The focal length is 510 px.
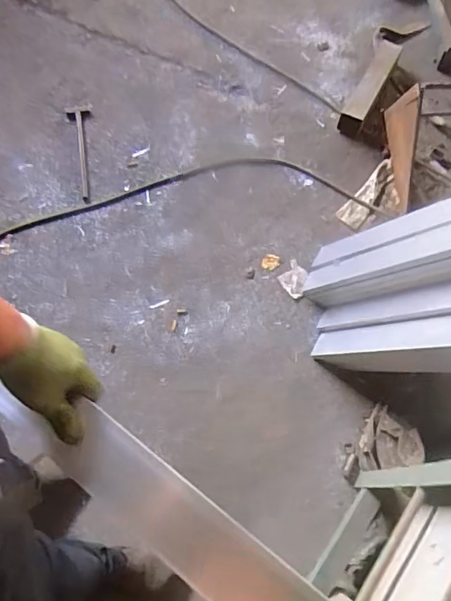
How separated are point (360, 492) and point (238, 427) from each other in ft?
1.115

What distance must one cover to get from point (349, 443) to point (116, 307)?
2.378ft

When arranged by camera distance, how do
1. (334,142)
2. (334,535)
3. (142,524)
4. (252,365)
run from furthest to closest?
1. (334,142)
2. (252,365)
3. (334,535)
4. (142,524)

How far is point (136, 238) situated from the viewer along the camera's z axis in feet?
4.939

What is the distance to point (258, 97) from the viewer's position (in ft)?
5.543

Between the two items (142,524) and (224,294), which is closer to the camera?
(142,524)

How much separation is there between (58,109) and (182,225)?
614mm

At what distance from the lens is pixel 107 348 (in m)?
1.391

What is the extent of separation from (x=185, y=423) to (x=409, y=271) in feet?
2.193

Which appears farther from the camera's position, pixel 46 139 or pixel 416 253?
pixel 46 139

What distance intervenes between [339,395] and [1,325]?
96.1cm

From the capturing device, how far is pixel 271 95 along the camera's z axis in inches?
65.75

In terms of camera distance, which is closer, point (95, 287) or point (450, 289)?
point (450, 289)

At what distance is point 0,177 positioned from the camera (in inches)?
63.60

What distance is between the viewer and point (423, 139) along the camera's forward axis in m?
1.533

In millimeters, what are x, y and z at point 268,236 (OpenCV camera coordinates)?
(127, -187, 1484)

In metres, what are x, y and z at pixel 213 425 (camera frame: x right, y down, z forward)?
(-0.031, 0.323, 1.322)

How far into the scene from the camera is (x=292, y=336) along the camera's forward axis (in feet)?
4.608

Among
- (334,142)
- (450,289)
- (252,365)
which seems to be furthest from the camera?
(334,142)

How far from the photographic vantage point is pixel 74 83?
1.741 meters

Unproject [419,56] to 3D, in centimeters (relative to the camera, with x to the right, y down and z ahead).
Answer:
(62.1, -78.3, 161.5)

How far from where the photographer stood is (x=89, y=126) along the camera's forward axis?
1665 millimetres

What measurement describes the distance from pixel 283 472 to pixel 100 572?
18.87 inches
